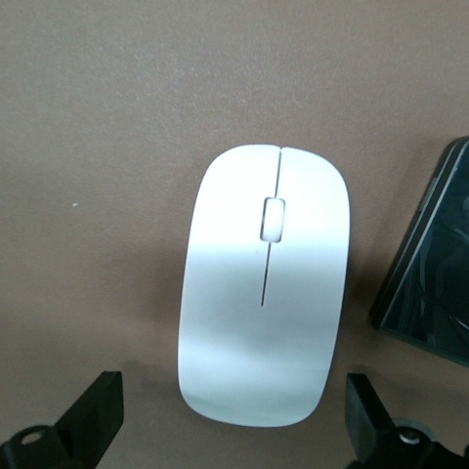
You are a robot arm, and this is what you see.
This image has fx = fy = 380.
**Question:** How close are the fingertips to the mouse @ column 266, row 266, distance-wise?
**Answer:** roughly 0.063m

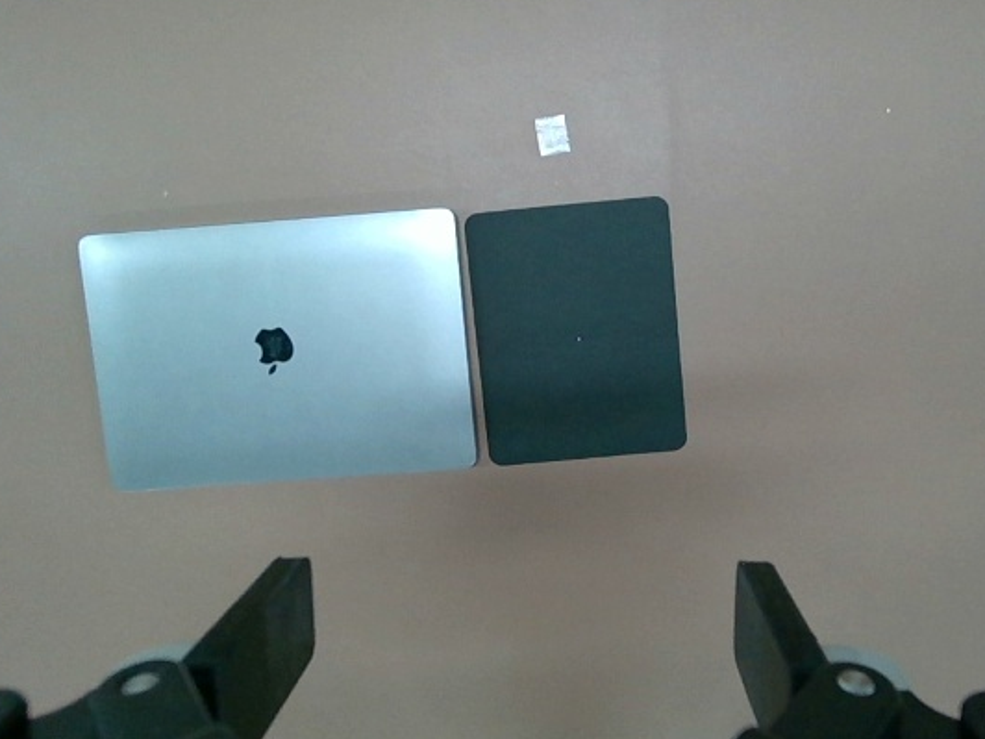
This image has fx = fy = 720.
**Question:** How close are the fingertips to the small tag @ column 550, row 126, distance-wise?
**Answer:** roughly 0.444m

